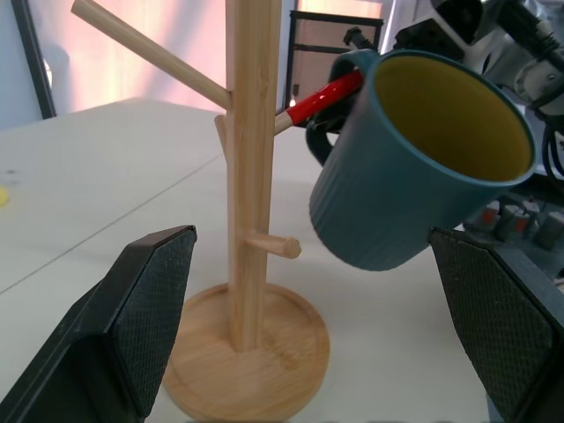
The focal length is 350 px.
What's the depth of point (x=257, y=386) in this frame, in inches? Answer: 9.1 inches
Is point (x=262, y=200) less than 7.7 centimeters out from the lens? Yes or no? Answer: no
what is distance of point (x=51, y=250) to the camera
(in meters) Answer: 0.346 meters
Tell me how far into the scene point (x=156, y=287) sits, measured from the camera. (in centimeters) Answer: 7.3 centimeters
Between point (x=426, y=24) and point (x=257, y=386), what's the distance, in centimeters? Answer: 27.1 centimeters
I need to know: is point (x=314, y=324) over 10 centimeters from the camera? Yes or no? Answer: yes
